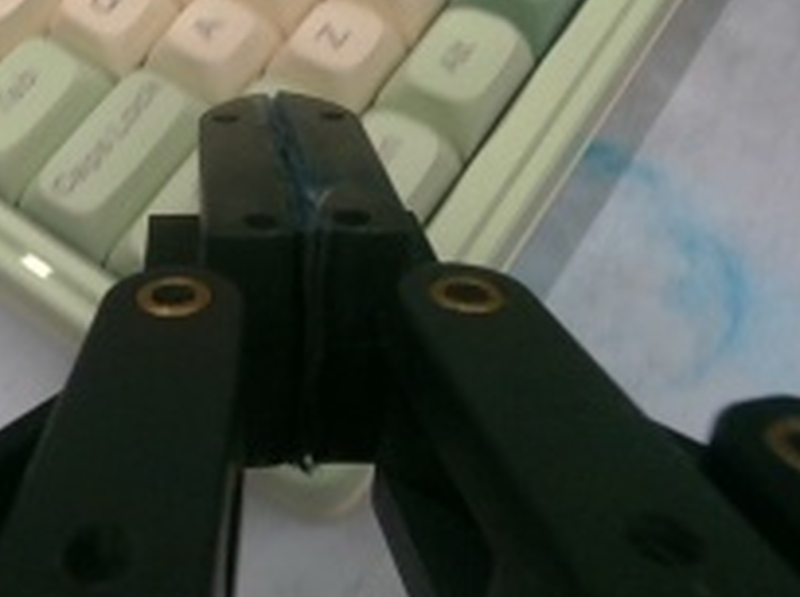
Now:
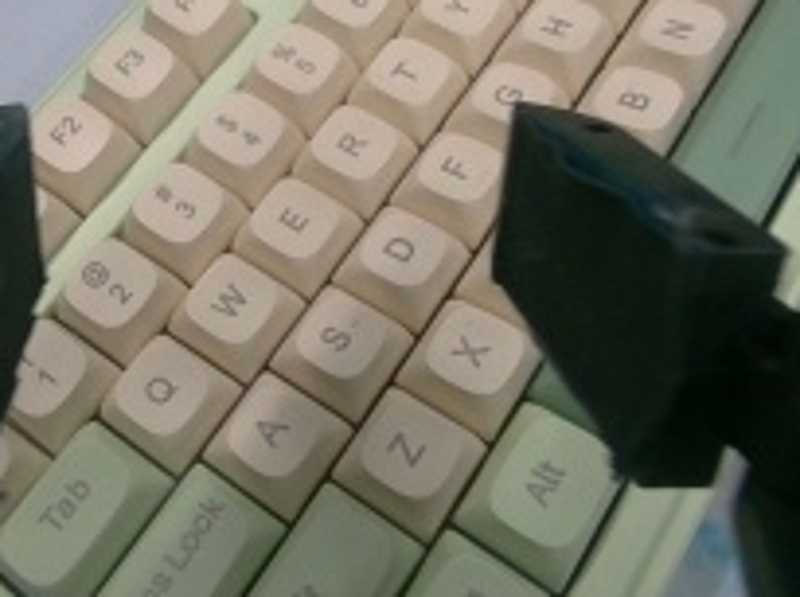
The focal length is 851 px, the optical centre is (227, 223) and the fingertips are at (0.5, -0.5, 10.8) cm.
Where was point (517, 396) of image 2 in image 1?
[436, 3]
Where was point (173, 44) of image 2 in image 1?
out of view
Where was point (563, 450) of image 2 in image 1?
[474, 32]
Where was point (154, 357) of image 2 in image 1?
out of view
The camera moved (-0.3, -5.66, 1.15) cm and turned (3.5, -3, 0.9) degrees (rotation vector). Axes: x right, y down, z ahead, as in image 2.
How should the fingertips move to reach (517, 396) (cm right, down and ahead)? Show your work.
Same point in image 1: (436, 3)
Lens distortion: small
Without the rotation = (436, 3) rotated by (-3.5, 3, -0.9) degrees = (478, 51)
Disparity in y = 51 − 396 = -345 px
Pixels from centre = 51 − 223 = -172 px
Depth = (focal length × move down − pixels from centre × move ahead) ÷ disparity = (851 × (-5.66) − (-172) × 1.15) ÷ (-345) = (-4816.66 − (-197.8)) ÷ (-345) = -4618.86 ÷ (-345) = 13.4 cm
Right of the camera = (x − centre x) × depth ÷ focal length = (517 − 227) × 13.4 ÷ 851 = 4.6 cm
Down from the camera = (y − centre y) × depth ÷ focal length = (396 − 223) × 13.4 ÷ 851 = 2.7 cm
From the fingertips = (right, down, depth) − fingertips = (4.6, 2.7, 13.4) − (0.5, -0.5, 10.8) = (4.1, 3.2, 2.6) cm
Between the fingers? no
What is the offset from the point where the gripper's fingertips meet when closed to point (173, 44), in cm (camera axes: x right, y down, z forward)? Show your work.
Same point in image 1: out of view, so can't triangulate
Depth by eye ≈ 17.3 cm
Right of the camera = (x − centre x) × depth ÷ focal length = (173 − 227) × 17.3 ÷ 851 = -1.1 cm
Down from the camera = (y − centre y) × depth ÷ focal length = (44 − 223) × 17.3 ÷ 851 = -3.6 cm
From the fingertips = (right, down, depth) − fingertips = (-1.1, -3.6, 17.3) − (0.5, -0.5, 10.8) = (-1.6, -3.1, 6.5) cm
Between the fingers? no
